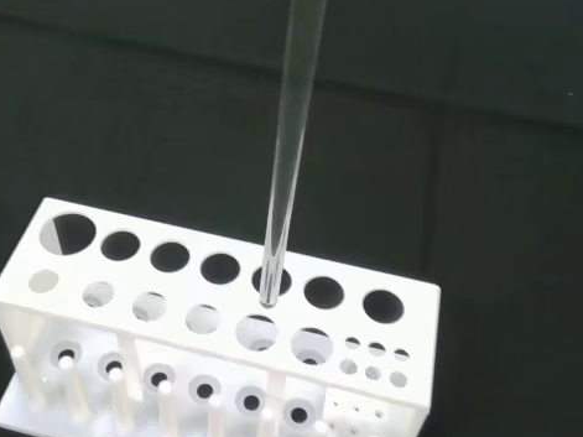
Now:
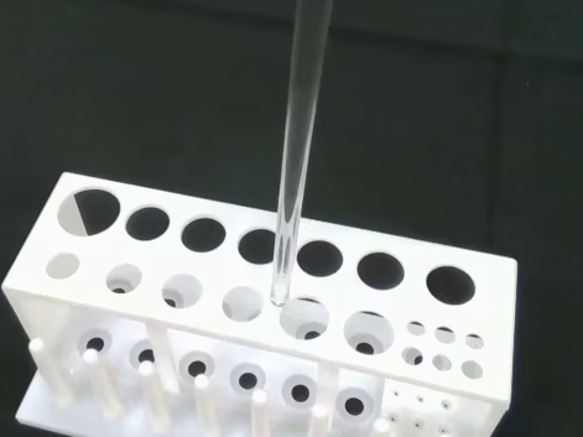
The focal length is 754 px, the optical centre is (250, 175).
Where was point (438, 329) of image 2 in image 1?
[371, 345]
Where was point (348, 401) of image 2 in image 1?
[293, 411]
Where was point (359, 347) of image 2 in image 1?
[305, 361]
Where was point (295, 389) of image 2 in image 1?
[247, 399]
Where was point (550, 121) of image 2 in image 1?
[480, 166]
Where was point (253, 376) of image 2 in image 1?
[209, 387]
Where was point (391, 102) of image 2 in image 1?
[342, 143]
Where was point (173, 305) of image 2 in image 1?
[141, 319]
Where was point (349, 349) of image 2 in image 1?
[295, 360]
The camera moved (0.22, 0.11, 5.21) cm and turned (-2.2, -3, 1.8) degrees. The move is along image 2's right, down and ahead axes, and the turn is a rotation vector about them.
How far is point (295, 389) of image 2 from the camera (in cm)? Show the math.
In image 1: (247, 399)
Lens distortion: small
Without the rotation = (247, 399) rotated by (2.2, 3, -1.8) degrees = (293, 367)
Disparity in y = 367 - 389 = -22 px
Pixels from centre = 367 - 175 = 192 px
Depth = (focal length × move down - pixels from centre × move ahead) / disparity = (754 × 0.11 - 192 × 5.21) / (-22) = (82.94 - 1000.32) / (-22) = -917.38 / (-22) = 41.7 cm
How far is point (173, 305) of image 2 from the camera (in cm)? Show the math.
In image 1: (141, 319)
Lens distortion: small
Without the rotation = (141, 319) rotated by (2.2, 3, -1.8) degrees = (186, 291)
Disparity in y = 291 - 305 = -14 px
Pixels from centre = 291 - 175 = 116 px
Depth = (focal length × move down - pixels from centre × move ahead) / disparity = (754 × 0.11 - 116 × 5.21) / (-14) = (82.94 - 604.36) / (-14) = -521.42 / (-14) = 37.2 cm
